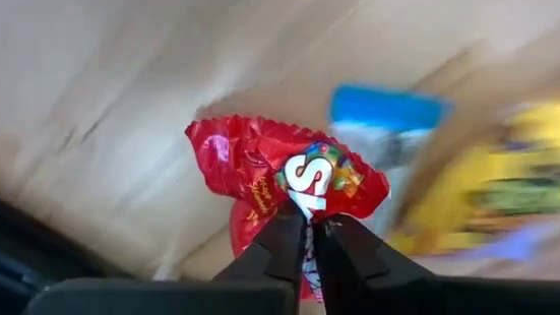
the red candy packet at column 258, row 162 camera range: 101 millimeters
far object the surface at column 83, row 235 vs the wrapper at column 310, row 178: the surface at column 83, row 235
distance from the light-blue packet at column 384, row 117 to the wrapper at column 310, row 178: 33 millimeters
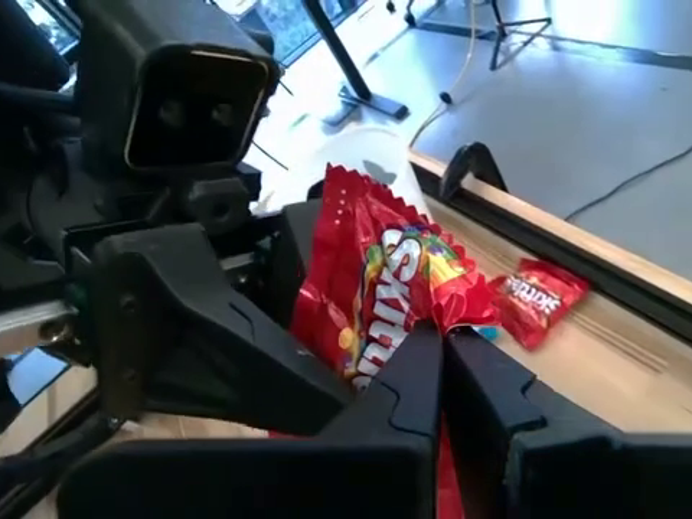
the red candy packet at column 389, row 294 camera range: 117 millimeters
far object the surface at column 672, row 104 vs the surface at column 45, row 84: the surface at column 672, row 104
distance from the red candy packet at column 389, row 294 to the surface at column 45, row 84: 154 millimeters
